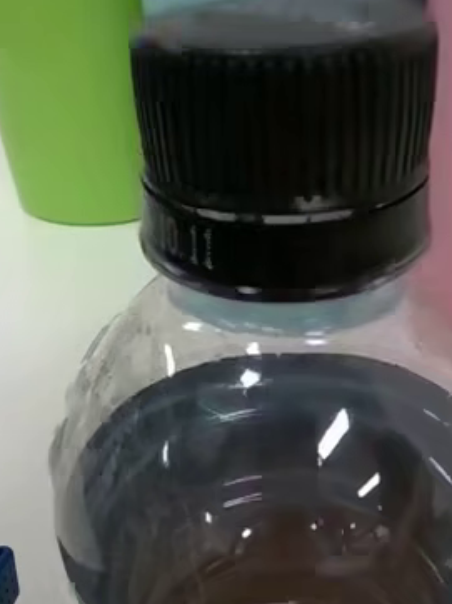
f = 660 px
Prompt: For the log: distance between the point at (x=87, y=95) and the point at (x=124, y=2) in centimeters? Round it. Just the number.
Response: 6

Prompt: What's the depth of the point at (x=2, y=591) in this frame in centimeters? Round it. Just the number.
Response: 13

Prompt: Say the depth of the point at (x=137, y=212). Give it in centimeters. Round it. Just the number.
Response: 45

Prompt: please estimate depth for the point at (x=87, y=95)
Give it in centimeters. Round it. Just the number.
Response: 41

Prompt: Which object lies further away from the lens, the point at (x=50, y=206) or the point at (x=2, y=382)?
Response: point at (x=50, y=206)

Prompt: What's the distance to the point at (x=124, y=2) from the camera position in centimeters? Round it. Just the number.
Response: 38

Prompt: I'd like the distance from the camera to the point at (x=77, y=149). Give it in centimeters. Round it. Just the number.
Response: 42

